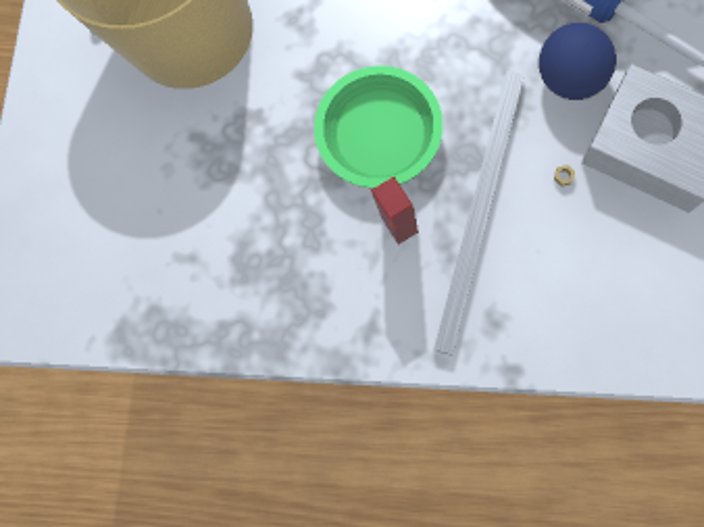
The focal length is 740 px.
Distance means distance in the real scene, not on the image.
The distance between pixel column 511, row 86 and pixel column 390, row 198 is 10.9 cm.
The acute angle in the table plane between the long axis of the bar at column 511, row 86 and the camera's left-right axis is 74°.
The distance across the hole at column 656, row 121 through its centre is 2.5 cm.
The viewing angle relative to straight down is 13°.
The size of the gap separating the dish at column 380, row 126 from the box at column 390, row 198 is 0.8 cm.
